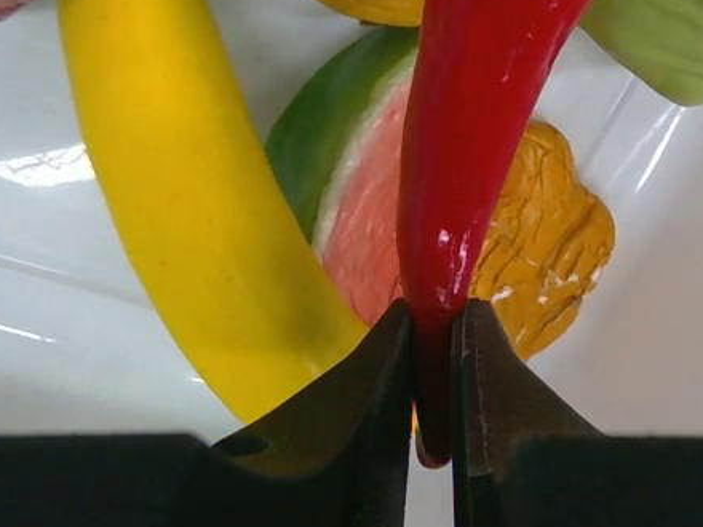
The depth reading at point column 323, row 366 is 16.1cm.
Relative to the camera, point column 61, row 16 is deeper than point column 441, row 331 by 2.9cm.
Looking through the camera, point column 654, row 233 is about 23.9cm away.
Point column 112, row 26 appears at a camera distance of 15.2cm.
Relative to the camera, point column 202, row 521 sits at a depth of 3.8cm.
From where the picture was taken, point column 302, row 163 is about 18.5cm away.
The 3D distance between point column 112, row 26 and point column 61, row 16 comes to 1.6cm.
